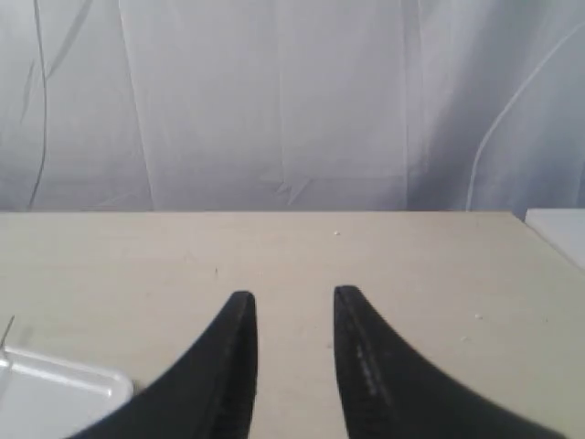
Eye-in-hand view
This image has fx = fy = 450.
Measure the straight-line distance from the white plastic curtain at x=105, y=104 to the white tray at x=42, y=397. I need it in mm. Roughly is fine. 609
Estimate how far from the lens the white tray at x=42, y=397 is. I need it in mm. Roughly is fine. 370
